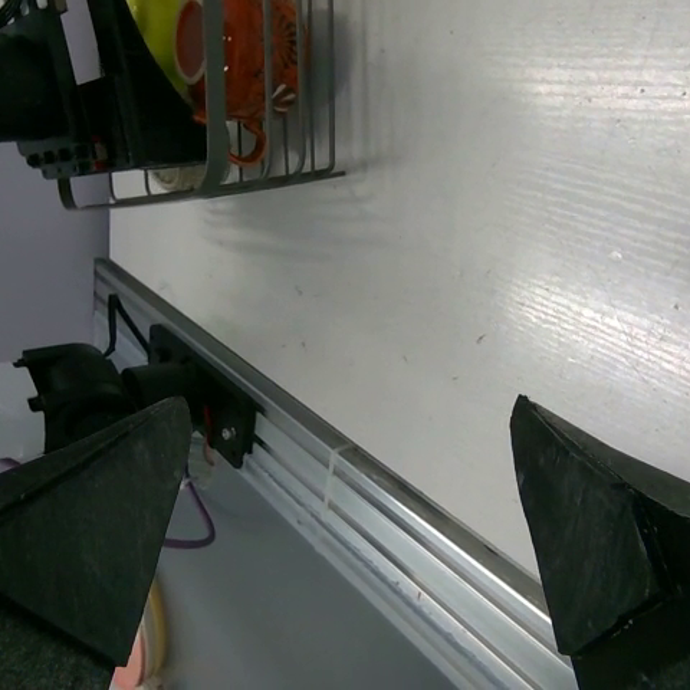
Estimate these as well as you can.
The mug @ (243, 32) is at a depth of 31.6 centimeters.
The left/right displacement of the mug @ (243, 32) relative to the tool tip is 6.7 centimeters to the left.
